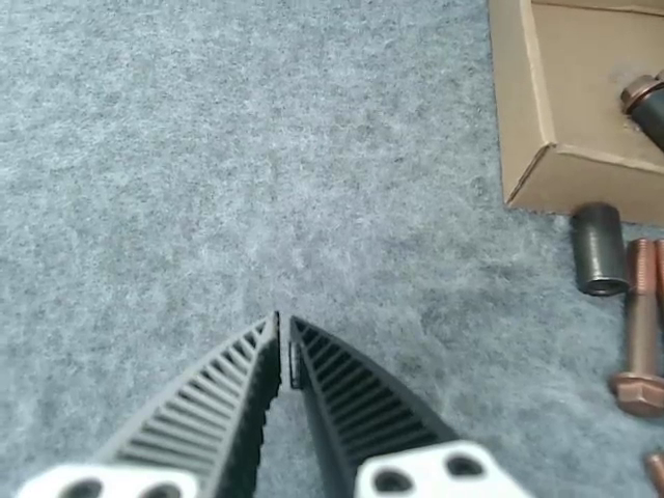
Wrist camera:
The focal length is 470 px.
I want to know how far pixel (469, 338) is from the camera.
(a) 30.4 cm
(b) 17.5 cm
(b) 17.5 cm
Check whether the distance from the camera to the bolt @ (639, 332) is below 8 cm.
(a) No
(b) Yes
(a) No
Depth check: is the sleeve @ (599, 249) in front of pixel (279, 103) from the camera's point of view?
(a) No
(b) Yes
(b) Yes
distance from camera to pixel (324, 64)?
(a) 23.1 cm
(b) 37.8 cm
(a) 23.1 cm
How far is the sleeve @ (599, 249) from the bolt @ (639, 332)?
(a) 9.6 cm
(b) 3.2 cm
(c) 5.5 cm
(b) 3.2 cm
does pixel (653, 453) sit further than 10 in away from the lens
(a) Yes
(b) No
(b) No
